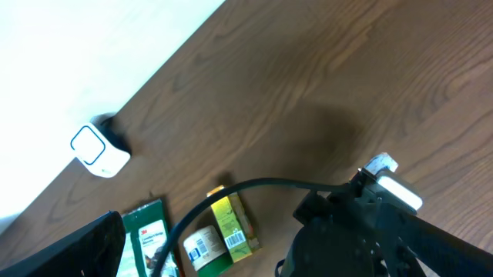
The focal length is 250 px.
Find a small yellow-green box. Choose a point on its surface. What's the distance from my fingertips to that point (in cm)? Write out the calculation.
Where the fingertips would meet: at (243, 229), depth ≈ 9.5 cm
Small yellow-green box: at (235, 226), depth ≈ 44.2 cm
Forward = object depth − fingertip depth = 44.2 − 9.5 = 34.7 cm
Right of the fingertips ≈ -1.6 cm
Down from the fingertips ≈ 12.3 cm
Total distance = √(forward² + right² + down²) = √(34.7² + (-1.6)² + 12.3²) = 36.9 cm
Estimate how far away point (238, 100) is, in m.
0.562
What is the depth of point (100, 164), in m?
0.606
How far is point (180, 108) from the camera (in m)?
0.621
